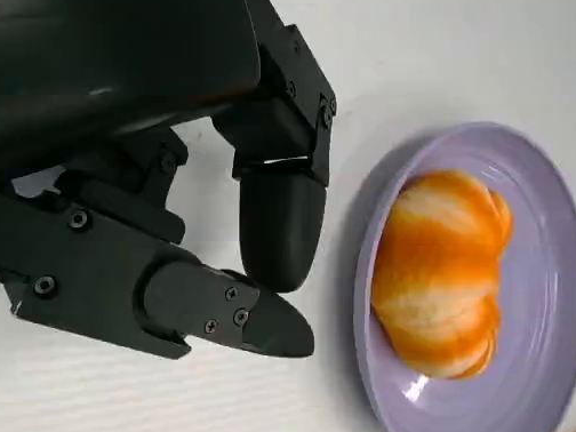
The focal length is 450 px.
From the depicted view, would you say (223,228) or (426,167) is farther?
(426,167)

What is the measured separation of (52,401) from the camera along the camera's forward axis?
162 millimetres

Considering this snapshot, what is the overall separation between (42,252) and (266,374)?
0.502 feet

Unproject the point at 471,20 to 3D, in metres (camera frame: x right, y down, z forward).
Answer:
(0.116, -0.125, 0.287)

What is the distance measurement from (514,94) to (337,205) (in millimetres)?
170

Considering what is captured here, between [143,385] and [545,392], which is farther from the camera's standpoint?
[545,392]

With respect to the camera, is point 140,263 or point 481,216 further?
point 481,216

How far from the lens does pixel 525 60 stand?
31.7 centimetres

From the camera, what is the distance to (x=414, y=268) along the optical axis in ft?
0.718

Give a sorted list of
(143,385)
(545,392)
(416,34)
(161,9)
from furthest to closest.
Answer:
(545,392) > (416,34) > (143,385) > (161,9)

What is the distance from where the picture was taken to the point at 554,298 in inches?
12.38

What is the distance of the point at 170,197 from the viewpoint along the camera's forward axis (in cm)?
18.7

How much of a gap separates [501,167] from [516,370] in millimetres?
133

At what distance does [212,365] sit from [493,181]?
0.665 feet

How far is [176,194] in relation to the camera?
0.616 ft

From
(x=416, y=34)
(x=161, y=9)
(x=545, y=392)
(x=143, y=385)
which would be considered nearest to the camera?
(x=161, y=9)

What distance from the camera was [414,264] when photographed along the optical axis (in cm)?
21.9

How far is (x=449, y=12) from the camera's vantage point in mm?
277

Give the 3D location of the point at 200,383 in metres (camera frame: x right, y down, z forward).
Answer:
(-0.037, 0.072, 0.192)

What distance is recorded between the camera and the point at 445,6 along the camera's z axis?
27.4 cm

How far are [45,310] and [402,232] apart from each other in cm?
17.9

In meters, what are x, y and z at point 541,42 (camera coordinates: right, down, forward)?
(0.182, -0.125, 0.327)

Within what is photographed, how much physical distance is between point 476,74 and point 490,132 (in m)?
0.055
